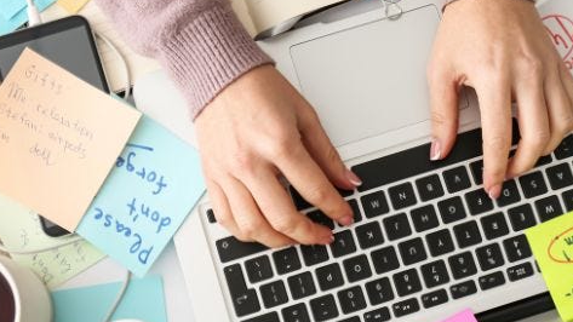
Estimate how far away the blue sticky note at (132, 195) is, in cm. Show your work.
Edges: (182, 138), (107, 257)
Physical span ~ 12.5 cm
Span in pixels = sqrt((182 - 107)**2 + (257 - 138)**2) = 141 px
Focal length ~ 720 px
Depth = focal length * physical span / span in pixels = 720 * 12.5 / 141 = 63.8 cm
